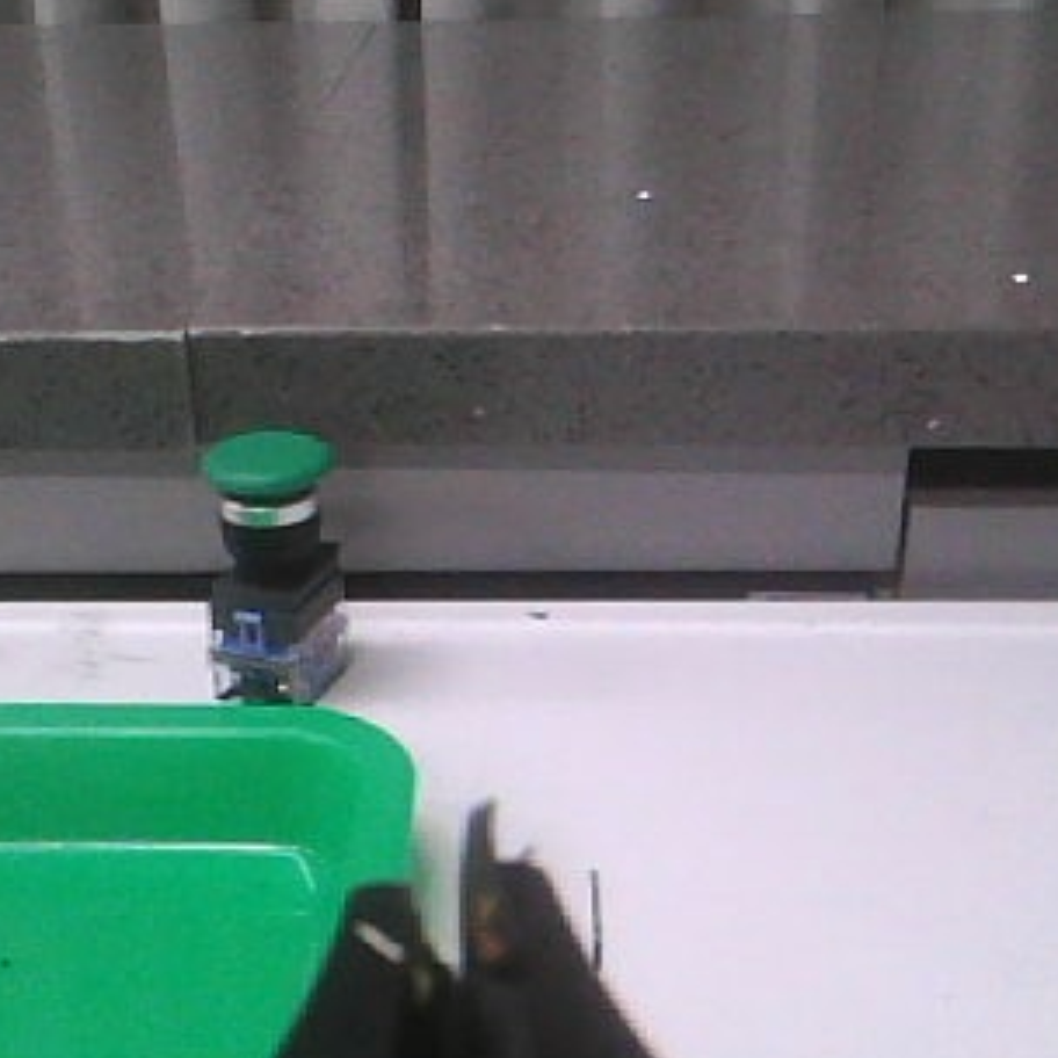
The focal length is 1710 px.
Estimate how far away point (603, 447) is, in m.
0.54
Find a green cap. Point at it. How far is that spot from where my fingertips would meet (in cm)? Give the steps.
Where the fingertips would meet: pixel (465, 1011), depth ≈ 11.7 cm
Green cap: pixel (259, 461), depth ≈ 48.6 cm
Forward = object depth − fingertip depth = 48.6 − 11.7 = 36.9 cm
Right of the fingertips ≈ -4.9 cm
Down from the fingertips ≈ -5.5 cm
Straight-line distance = √(forward² + right² + down²) = √(36.9² + (-4.9)² + (-5.5)²) = 37.6 cm
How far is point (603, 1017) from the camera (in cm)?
9.2
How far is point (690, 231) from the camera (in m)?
0.62
